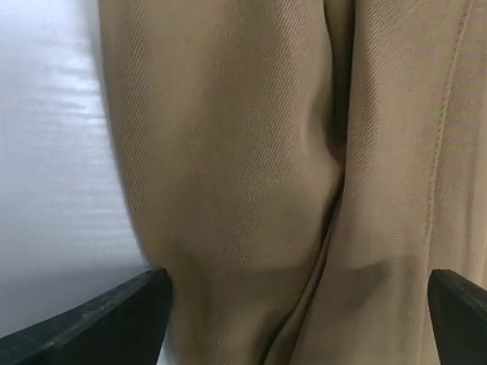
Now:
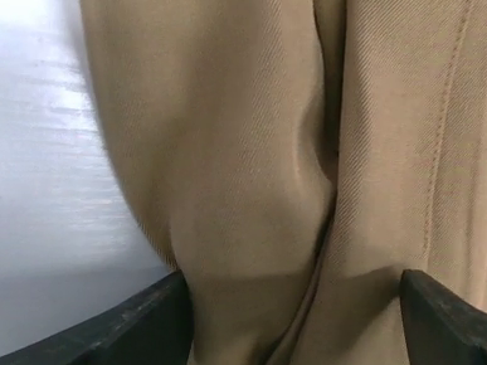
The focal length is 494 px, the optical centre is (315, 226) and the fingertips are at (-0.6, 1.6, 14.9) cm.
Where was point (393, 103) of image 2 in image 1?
[398, 92]
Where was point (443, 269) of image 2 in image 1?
[444, 251]
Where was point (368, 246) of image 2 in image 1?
[373, 226]
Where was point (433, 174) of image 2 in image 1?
[435, 159]
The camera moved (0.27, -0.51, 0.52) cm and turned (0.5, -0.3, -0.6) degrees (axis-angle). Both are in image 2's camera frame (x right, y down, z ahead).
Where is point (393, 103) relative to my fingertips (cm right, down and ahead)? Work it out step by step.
In image 1: (398, 92)
Lens distortion: small
Corrected for the turn = (398, 92) rotated by (-0.5, 0.3, 0.6) degrees = (402, 97)
Parallax in x = 402 − 393 = 9 px, too small to triangulate
Depth by eye ≈ 13.6 cm
Right of the camera = (x − centre x) × depth / focal length = (393 − 315) × 13.6 / 494 = 2.1 cm
Down from the camera = (y − centre y) × depth / focal length = (103 − 226) × 13.6 / 494 = -3.4 cm
Offset = (right, down, depth) − fingertips = (2.1, -3.4, 13.6) − (-0.6, 1.6, 14.9) = (2.7, -5.0, -1.3) cm
If I closed now, would that point be between the fingertips? no
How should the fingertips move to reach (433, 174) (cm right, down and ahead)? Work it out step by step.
In image 1: (435, 159)
Lens distortion: small
Corrected for the turn = (435, 159) rotated by (-0.5, 0.3, 0.6) degrees = (438, 165)
Parallax in y = 165 − 174 = -9 px, too small to triangulate
Depth by eye ≈ 15.0 cm
Right of the camera = (x − centre x) × depth / focal length = (433 − 315) × 15.0 / 494 = 3.6 cm
Down from the camera = (y − centre y) × depth / focal length = (174 − 226) × 15.0 / 494 = -1.6 cm
Offset = (right, down, depth) − fingertips = (3.6, -1.6, 15.0) − (-0.6, 1.6, 14.9) = (4.2, -3.2, 0.1) cm
If I closed now, would that point be between the fingertips? no
